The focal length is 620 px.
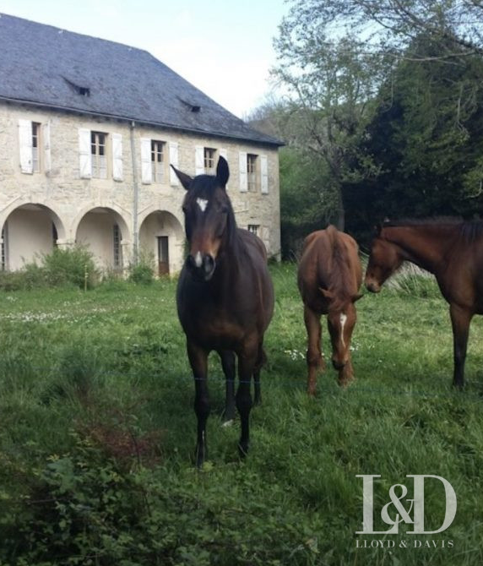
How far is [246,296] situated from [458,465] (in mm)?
1778

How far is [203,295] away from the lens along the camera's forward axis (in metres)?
4.33

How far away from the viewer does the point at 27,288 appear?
20.6 meters

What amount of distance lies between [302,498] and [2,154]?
72.1 feet

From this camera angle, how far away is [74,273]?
21965mm

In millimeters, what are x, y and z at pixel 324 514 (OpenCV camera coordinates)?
(445, 1239, 3320)

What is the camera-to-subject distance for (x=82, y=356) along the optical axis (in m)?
5.94

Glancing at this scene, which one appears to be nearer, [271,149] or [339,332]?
[339,332]

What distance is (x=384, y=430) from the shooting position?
4229mm

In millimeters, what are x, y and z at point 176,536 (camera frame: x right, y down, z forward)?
(-282, 1110, 2719)

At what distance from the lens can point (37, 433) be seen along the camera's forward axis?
440cm

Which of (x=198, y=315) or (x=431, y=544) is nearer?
(x=431, y=544)

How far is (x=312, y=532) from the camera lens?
282 centimetres

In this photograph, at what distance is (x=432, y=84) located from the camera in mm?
22588

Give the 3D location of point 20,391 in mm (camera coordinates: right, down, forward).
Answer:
(-1847, 907, 5203)

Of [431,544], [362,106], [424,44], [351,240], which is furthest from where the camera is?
[362,106]

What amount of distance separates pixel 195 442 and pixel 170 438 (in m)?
0.18

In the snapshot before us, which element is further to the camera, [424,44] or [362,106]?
[362,106]

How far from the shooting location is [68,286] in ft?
68.7

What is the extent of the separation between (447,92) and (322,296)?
729 inches

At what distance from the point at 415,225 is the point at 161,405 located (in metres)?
3.15

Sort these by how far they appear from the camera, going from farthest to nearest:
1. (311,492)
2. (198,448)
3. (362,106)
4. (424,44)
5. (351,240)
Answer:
(362,106), (424,44), (351,240), (198,448), (311,492)

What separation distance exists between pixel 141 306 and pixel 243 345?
10.4m
